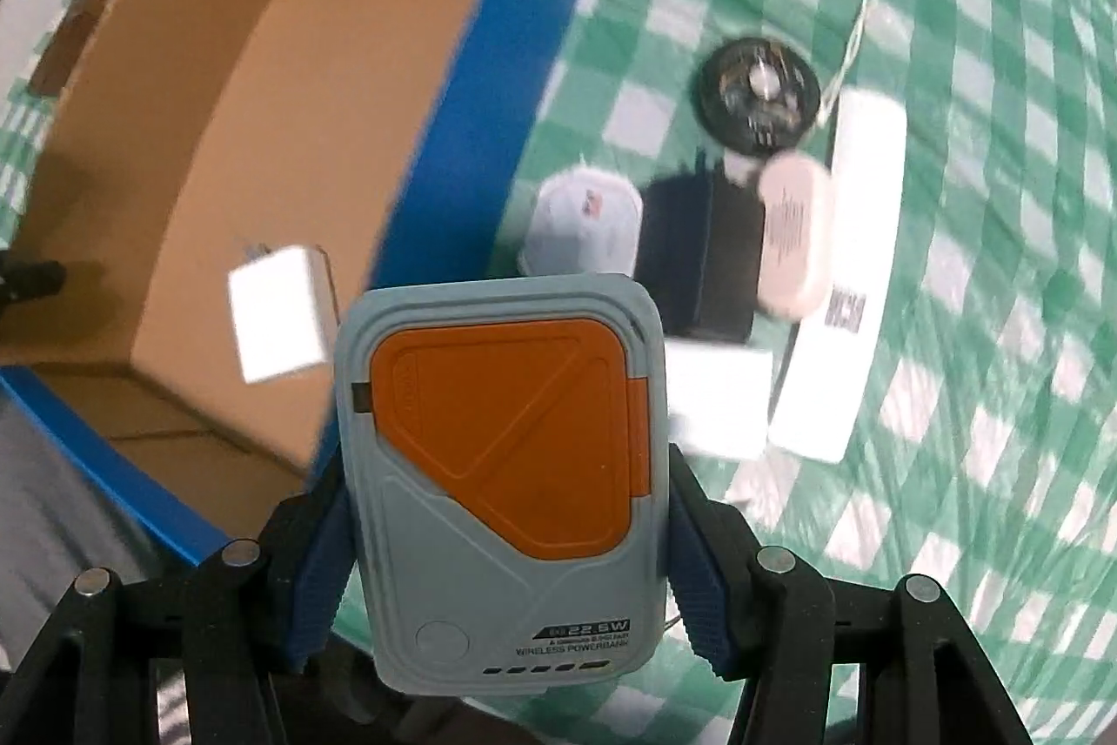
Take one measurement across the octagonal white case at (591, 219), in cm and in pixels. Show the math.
Actual span ≈ 4.9 cm
Edge pixels: (531, 219), (641, 220)
Span in pixels = √((641 - 531)² + (220 - 219)²) = 110 px
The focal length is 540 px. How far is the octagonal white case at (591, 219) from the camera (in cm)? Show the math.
Distance from the camera = focal length · actual span / span in pixels = 540 · 4.9 / 110 = 24.1 cm
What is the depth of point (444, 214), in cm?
18.5
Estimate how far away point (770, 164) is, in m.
0.212
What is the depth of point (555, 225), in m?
0.235
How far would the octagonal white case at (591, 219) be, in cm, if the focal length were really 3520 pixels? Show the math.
Distance from the camera = focal length · actual span / span in pixels = 3520 · 4.9 / 110 = 156.8 cm
